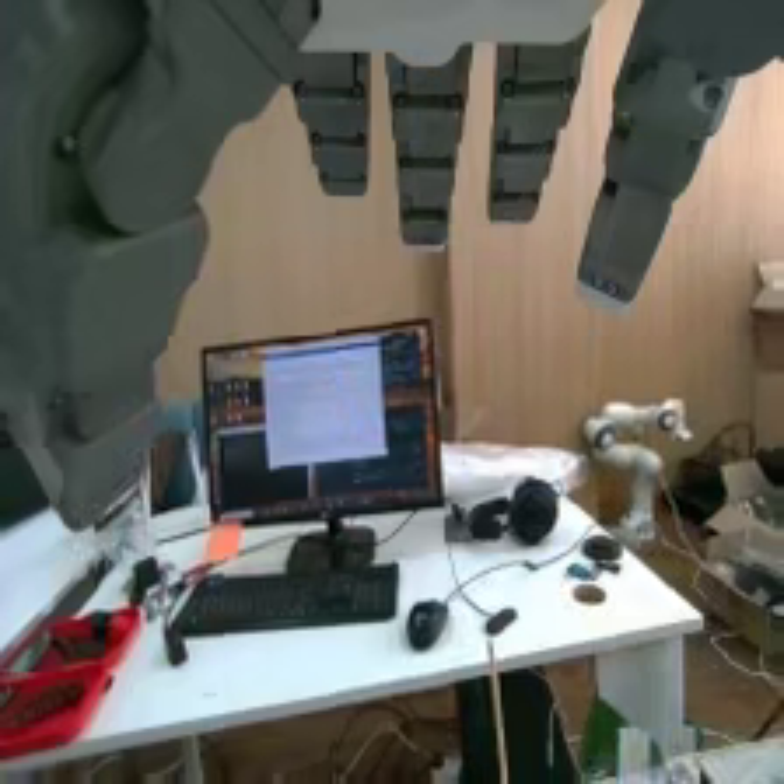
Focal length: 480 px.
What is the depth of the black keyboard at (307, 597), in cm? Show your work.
Physical size ≈ 44.4 cm
Opposite edges: (182, 607), (398, 590)
Apparent size = √((398 − 182)² + (607 − 590)²) = 217 px
Depth = focal length × physical size / apparent size = 480 × 44.4 / 217 = 98.2 cm
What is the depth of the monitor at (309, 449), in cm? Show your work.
Physical size ≈ 53.6 cm
Opposite edges: (207, 458), (438, 439)
Apparent size = √((438 − 207)² + (458 − 439)²) = 232 px
Depth = focal length × physical size / apparent size = 480 × 53.6 / 232 = 110.9 cm
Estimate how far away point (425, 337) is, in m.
1.093
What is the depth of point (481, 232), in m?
2.549
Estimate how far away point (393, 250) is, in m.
2.720
